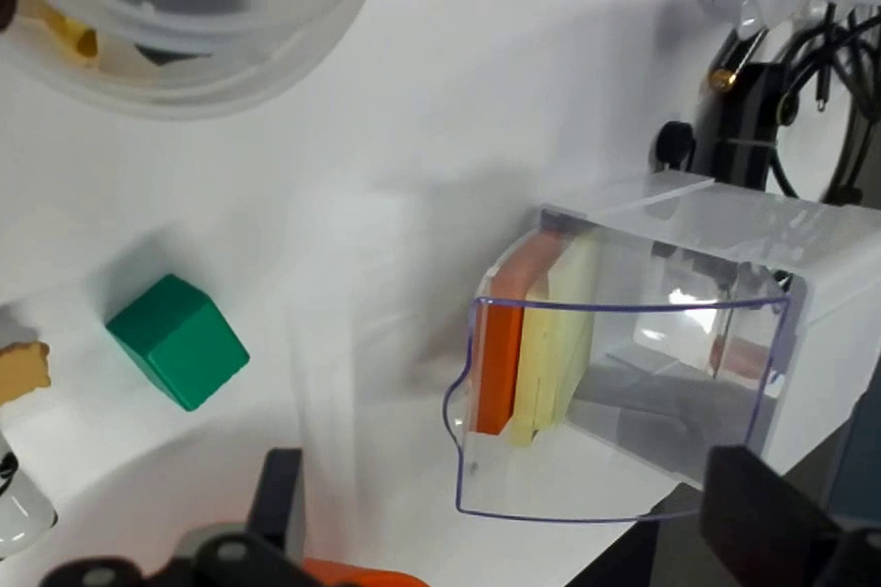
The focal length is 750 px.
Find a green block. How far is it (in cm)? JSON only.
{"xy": [179, 340], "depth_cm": 24.6}
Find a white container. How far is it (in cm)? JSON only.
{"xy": [858, 317], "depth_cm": 34.4}
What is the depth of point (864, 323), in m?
0.355
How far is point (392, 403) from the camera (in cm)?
37.5
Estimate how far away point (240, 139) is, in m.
0.261
